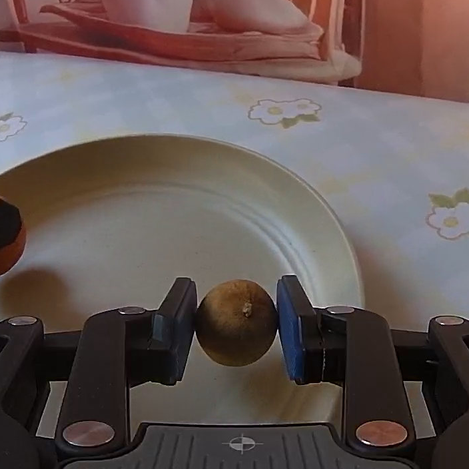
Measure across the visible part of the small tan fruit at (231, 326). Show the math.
Real size: about 2.3 cm
Edge pixels: (206, 352), (266, 293)
Apparent size = sqrt((266 - 206)^2 + (352 - 293)^2) = 84 px
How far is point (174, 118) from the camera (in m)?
0.317
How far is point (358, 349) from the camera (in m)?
0.082
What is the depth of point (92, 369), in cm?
7.4
